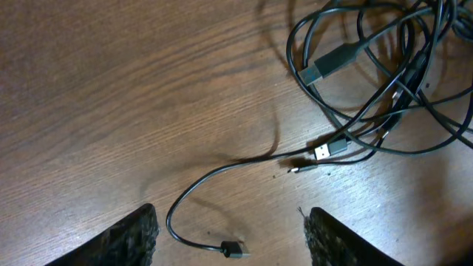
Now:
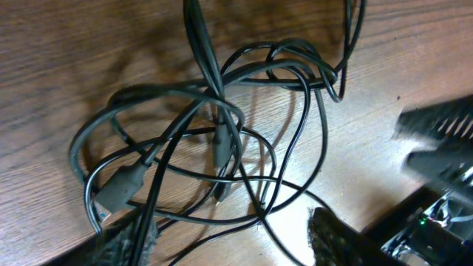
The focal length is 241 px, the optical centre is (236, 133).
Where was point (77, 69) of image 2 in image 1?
[75, 94]
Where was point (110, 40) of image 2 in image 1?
[92, 72]
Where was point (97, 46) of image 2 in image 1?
[85, 77]
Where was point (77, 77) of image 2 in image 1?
[75, 98]
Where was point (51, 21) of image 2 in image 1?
[57, 67]
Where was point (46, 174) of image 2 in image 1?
[67, 165]
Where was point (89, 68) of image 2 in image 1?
[82, 92]
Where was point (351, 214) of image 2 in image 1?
[406, 234]
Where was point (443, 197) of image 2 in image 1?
out of view
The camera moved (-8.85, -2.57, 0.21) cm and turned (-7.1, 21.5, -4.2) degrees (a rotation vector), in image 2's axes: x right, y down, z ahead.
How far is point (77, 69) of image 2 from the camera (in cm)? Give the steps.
Match in image 1: (75, 94)
Lens distortion: small
With the camera's turn undone = (75, 94) rotated by (7.1, -21.5, 4.2) degrees = (-117, 13)
Shift in x = -117 − 77 = -194 px
Pixels from centre = -117 − 236 = -353 px
Depth = (focal length × move right − pixels from centre × move ahead) ÷ shift = (241 × (-8.85) − (-353) × 0.21) ÷ (-194) = (-2132.85 − (-74.13)) ÷ (-194) = -2058.72 ÷ (-194) = 10.6 cm
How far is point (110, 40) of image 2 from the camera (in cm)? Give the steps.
Match in image 1: (92, 72)
Lens distortion: small
With the camera's turn undone = (92, 72) rotated by (7.1, -21.5, 4.2) degrees = (-82, -15)
Shift in x = -82 − 110 = -192 px
Pixels from centre = -82 − 236 = -318 px
Depth = (focal length × move right − pixels from centre × move ahead) ÷ shift = (241 × (-8.85) − (-318) × 0.21) ÷ (-192) = (-2132.85 − (-66.78)) ÷ (-192) = -2066.07 ÷ (-192) = 10.8 cm
